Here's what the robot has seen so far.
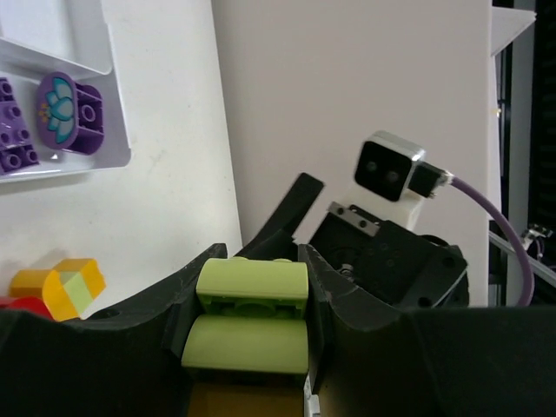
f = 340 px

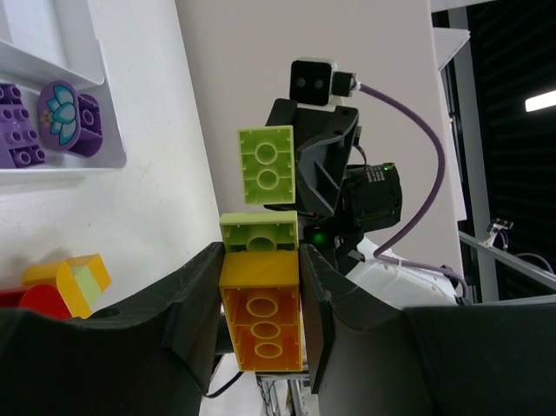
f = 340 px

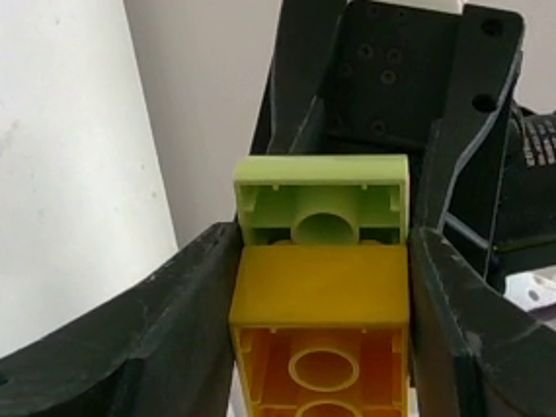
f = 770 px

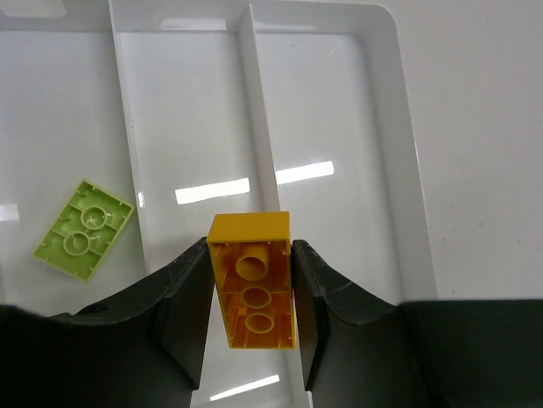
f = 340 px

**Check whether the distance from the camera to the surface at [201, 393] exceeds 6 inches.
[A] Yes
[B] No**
[A]

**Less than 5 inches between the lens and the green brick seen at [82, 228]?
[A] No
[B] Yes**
[A]

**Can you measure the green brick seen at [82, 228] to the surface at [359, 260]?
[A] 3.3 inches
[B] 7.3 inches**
[B]

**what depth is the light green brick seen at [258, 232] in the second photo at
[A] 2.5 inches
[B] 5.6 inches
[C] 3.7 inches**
[B]

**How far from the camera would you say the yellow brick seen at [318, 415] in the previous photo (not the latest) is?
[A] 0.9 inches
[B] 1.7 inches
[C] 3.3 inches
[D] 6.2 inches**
[D]

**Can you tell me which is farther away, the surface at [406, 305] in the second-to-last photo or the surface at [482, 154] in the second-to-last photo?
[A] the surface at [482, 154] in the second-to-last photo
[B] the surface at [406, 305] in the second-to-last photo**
[A]

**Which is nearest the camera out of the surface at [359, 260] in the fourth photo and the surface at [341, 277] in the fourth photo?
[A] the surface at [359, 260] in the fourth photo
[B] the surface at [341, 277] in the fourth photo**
[B]

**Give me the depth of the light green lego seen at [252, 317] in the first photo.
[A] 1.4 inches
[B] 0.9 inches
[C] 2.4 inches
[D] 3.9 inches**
[D]

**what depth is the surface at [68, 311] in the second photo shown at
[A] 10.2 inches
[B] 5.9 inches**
[A]

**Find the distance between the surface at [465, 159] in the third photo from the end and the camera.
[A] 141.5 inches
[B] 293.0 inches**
[A]

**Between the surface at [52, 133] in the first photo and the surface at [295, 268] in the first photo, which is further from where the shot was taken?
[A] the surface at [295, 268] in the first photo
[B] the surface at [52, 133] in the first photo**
[B]

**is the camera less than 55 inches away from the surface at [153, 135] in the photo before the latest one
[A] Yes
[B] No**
[A]

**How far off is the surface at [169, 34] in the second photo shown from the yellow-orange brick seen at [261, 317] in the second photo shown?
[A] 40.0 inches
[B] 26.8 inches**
[B]

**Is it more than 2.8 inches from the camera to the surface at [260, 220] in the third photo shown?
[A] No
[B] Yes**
[B]

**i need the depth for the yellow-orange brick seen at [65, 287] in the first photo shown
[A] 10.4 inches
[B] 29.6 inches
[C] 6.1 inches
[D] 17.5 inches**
[A]

